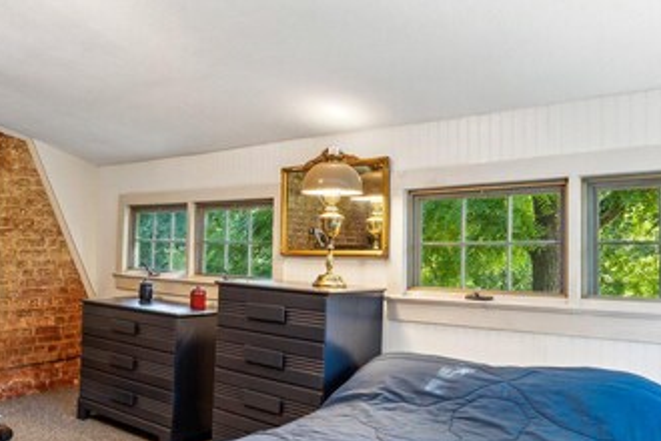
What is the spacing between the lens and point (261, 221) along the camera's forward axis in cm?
411

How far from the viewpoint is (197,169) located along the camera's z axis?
4.36 metres

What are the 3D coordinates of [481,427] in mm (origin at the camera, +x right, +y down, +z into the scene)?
(526, 733, 2215)

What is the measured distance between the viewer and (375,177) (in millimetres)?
3396

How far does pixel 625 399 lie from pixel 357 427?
2.98ft

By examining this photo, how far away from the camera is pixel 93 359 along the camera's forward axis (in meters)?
4.05

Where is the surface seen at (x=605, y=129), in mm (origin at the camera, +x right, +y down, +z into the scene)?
(1128, -372, 2700)

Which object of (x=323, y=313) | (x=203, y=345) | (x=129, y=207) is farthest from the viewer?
(x=129, y=207)

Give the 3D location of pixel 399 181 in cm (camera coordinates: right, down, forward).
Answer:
(35, -20, 331)

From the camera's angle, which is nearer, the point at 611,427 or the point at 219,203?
the point at 611,427

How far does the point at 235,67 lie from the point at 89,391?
2465mm

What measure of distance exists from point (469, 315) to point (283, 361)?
0.93m

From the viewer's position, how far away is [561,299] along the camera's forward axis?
2830 millimetres

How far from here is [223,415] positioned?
3.30 m

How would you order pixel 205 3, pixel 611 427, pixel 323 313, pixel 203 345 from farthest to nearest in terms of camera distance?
1. pixel 203 345
2. pixel 323 313
3. pixel 205 3
4. pixel 611 427

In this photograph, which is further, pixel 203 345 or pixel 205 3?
pixel 203 345

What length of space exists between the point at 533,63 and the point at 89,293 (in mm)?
4021

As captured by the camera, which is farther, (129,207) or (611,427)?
(129,207)

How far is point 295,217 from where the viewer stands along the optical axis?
373 cm

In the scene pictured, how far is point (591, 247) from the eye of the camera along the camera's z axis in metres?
2.82

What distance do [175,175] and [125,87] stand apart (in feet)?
3.70

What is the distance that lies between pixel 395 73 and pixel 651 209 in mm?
1207

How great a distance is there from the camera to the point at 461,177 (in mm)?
3097
